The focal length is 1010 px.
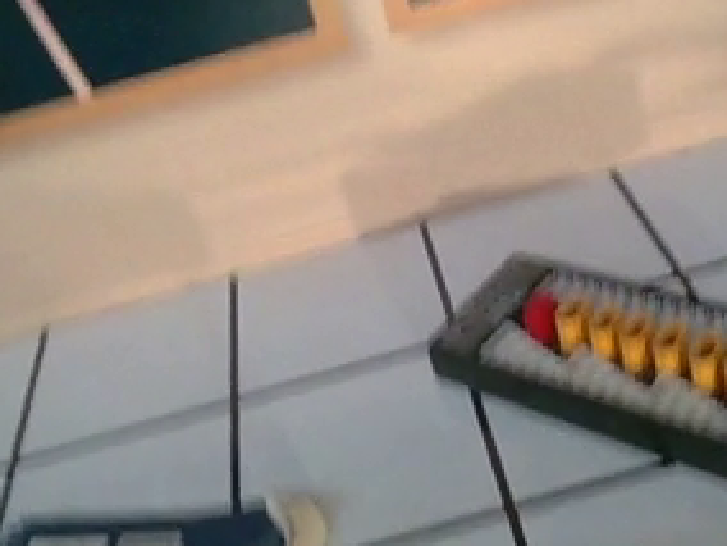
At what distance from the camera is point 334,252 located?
514 millimetres

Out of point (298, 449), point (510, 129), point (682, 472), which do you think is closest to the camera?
point (682, 472)

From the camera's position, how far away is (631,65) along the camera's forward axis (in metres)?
0.480

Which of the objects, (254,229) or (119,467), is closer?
(119,467)

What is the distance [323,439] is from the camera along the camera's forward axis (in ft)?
1.333

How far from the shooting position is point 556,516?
13.53 inches

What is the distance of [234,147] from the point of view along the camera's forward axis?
484 millimetres

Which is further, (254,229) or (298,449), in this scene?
(254,229)

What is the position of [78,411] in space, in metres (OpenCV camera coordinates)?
(-0.128, 0.062, 0.463)

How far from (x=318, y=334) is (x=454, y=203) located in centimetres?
10.4

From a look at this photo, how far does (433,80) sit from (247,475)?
0.660 feet

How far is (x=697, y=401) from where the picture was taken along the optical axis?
34.5 centimetres

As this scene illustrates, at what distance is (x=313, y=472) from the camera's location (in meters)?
0.393

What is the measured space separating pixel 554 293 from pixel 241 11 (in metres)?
0.184

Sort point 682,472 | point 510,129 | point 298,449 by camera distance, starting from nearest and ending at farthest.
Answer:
point 682,472 < point 298,449 < point 510,129

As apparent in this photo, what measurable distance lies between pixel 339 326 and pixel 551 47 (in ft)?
0.538

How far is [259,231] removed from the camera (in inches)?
20.07

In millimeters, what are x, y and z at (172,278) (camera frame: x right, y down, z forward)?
(-96, 3, 520)

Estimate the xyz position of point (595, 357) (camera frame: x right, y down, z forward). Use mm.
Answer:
(88, 32, 376)

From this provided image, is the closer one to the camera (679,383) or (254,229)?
(679,383)

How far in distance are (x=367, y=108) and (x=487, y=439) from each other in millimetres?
177

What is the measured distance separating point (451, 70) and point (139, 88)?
14.3 cm

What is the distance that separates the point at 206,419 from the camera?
436mm
